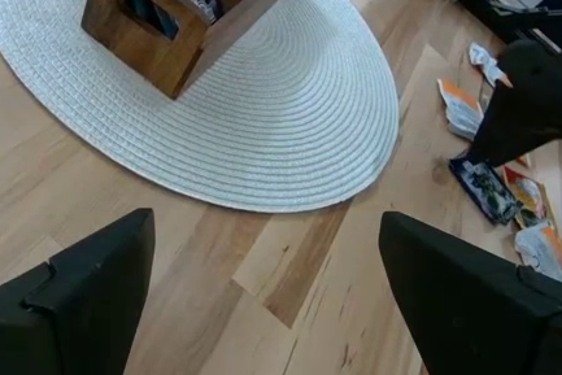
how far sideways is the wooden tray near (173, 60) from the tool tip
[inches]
2.0 inches left
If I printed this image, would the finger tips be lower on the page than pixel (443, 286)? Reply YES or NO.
NO
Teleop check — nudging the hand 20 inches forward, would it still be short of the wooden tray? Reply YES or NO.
NO
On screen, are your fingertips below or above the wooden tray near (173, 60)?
below
